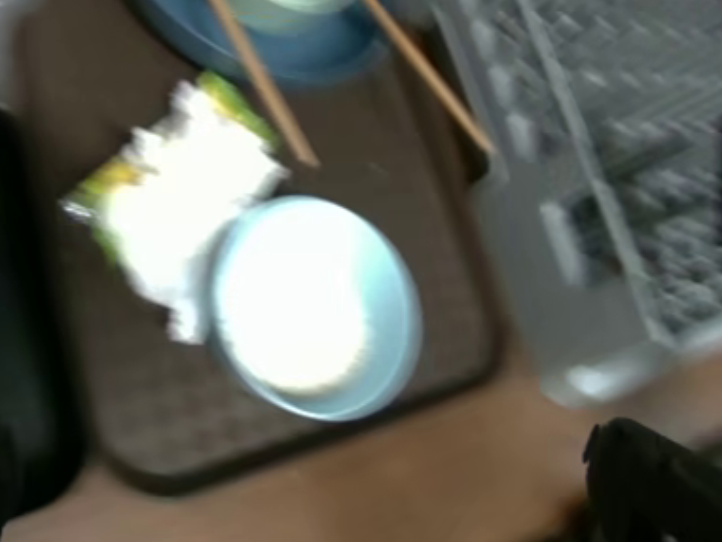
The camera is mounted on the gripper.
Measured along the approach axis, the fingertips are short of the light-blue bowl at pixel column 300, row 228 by 10 inches.
